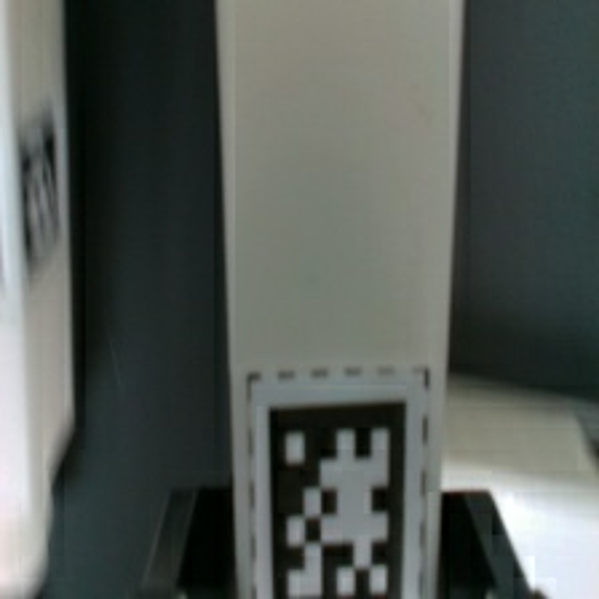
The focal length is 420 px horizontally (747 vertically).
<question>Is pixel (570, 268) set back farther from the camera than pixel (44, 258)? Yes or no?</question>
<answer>yes</answer>
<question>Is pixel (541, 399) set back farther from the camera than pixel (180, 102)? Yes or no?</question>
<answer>yes</answer>
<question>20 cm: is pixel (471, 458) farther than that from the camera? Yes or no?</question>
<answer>no</answer>
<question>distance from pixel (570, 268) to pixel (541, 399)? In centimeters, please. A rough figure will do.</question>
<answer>Looks like 3 cm.</answer>
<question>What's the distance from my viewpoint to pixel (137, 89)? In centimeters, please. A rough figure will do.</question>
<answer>Estimated at 14 cm.</answer>
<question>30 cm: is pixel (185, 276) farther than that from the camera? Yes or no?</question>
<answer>no</answer>
